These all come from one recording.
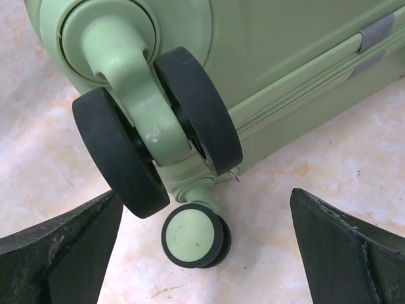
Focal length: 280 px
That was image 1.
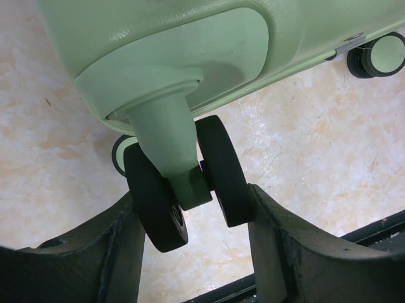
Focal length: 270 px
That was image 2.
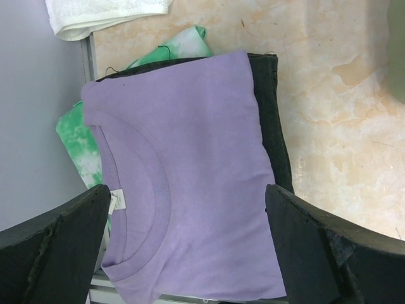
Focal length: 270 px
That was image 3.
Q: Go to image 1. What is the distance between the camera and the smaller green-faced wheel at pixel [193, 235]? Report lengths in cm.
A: Close to 24 cm.
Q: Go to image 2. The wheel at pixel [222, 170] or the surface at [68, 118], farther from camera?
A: The surface at [68, 118], it's more distant.
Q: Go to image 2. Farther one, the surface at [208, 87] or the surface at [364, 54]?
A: The surface at [364, 54] sits farther back.
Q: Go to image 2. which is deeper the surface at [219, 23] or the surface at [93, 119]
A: Farther: the surface at [93, 119]
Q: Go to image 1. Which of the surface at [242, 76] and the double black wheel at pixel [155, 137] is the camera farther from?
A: The surface at [242, 76] is deeper.
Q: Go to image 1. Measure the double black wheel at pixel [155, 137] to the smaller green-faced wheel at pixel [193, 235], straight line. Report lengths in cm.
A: It comes to 16 cm.
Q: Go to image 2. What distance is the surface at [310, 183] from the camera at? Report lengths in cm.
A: About 41 cm.
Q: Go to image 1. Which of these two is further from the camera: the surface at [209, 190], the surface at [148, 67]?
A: I think the surface at [209, 190].
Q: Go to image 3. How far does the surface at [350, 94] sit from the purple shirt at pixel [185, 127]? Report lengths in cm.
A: The distance is about 19 cm.
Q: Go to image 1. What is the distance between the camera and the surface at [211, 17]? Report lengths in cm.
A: Close to 14 cm.
